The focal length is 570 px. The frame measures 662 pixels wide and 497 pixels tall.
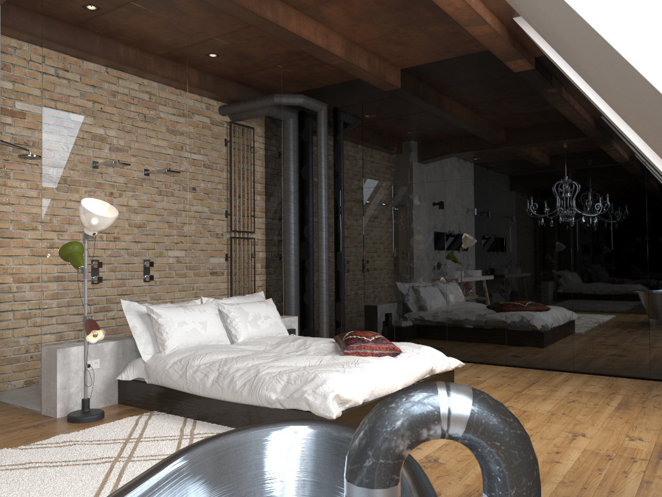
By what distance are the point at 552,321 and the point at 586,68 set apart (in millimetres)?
4345

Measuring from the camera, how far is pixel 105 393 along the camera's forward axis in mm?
4443

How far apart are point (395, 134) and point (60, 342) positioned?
4254 mm

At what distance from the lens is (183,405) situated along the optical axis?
4.10m

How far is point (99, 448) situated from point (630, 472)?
2.97m

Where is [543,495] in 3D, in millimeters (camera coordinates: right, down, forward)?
(999, 1160, 2696)

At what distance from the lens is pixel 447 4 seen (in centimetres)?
440

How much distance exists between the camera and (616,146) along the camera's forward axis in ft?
17.8

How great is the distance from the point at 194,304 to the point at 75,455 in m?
1.97

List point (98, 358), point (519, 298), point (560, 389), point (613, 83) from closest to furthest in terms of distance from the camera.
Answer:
point (613, 83), point (98, 358), point (560, 389), point (519, 298)

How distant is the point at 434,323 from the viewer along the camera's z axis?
647 cm

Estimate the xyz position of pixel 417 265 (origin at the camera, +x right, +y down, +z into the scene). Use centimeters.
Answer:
(100, 20, 660)

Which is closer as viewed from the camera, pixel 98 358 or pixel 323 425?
pixel 323 425

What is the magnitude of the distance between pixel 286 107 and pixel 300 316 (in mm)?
2704

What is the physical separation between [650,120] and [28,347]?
5351 millimetres

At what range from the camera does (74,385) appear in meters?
4.24

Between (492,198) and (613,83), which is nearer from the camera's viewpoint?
(613,83)

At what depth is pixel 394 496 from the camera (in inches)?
38.3

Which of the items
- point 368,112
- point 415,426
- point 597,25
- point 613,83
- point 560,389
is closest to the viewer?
point 597,25

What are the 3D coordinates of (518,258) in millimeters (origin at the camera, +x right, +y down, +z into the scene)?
(1943, 104, 5952)

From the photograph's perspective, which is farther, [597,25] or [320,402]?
[320,402]

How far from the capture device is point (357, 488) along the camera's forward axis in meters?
0.97

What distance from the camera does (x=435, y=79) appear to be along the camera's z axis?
6509 mm
